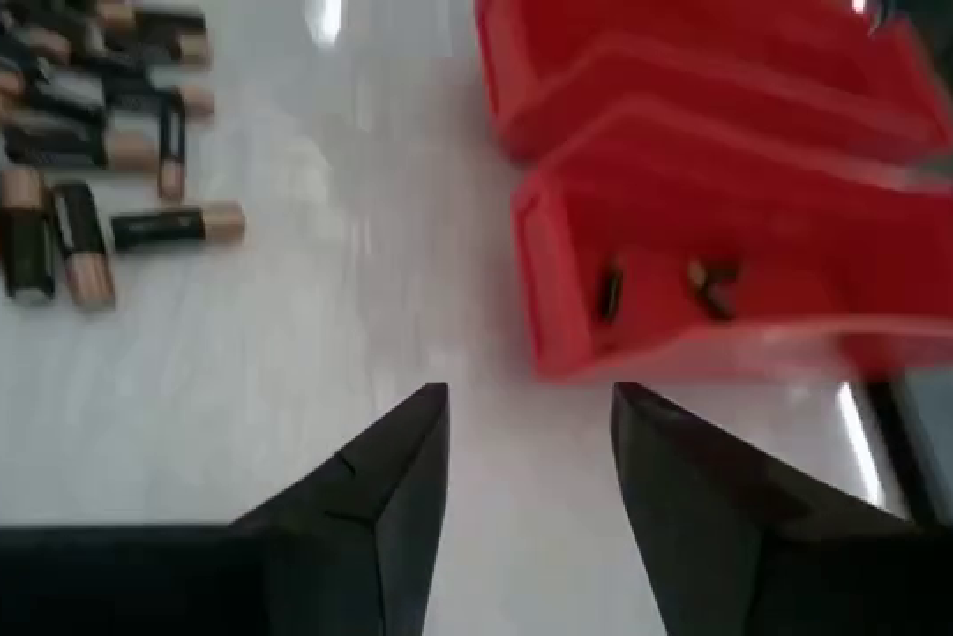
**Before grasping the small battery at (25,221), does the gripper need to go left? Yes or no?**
Yes

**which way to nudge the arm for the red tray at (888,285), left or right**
right

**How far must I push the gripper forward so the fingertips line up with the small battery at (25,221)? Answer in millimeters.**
105

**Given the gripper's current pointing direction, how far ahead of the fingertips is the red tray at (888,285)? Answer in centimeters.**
26.8

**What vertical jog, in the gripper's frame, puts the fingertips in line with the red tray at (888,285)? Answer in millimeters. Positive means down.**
60

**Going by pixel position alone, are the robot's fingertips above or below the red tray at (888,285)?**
Below

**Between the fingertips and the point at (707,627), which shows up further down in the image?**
The point at (707,627)

